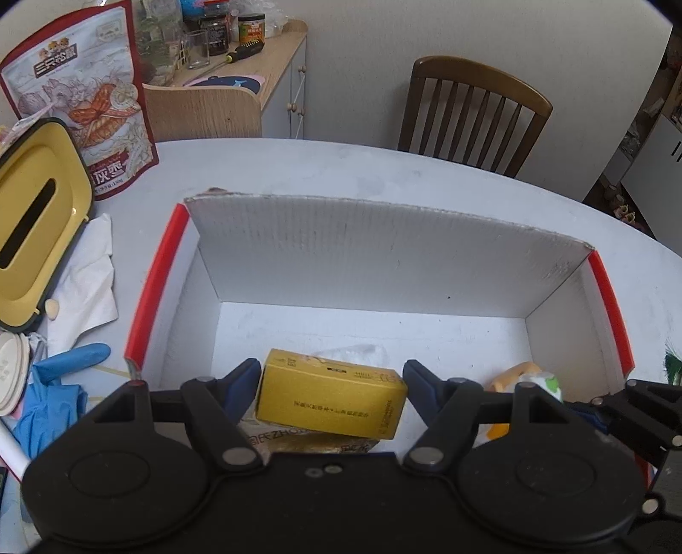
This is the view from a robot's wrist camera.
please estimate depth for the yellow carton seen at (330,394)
13.7cm
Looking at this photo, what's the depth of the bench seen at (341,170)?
34.8cm
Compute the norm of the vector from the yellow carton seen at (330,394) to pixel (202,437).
7.9cm
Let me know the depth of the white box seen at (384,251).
19.6cm
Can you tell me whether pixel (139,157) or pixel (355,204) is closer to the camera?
pixel (355,204)
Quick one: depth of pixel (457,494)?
4.8cm
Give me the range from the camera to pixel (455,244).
18.7cm
